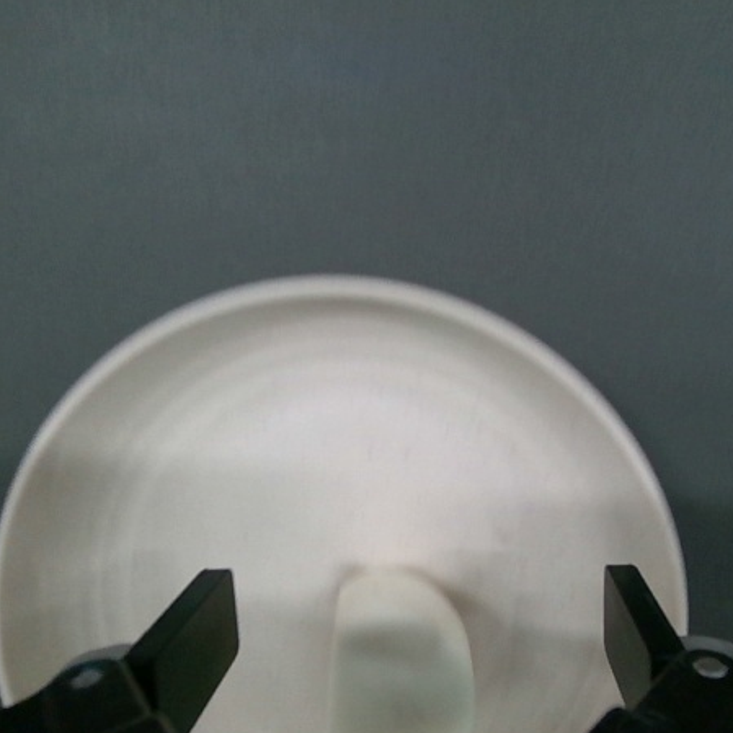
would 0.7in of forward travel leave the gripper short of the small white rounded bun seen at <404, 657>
yes
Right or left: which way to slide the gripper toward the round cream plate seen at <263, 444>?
Left for the round cream plate seen at <263, 444>.
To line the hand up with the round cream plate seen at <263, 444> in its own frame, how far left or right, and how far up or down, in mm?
It's 52mm to the left and 36mm up in the gripper's frame.
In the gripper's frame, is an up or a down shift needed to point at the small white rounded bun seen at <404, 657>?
The gripper should go down.
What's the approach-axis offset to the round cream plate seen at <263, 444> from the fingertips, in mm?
I'd say 36mm.
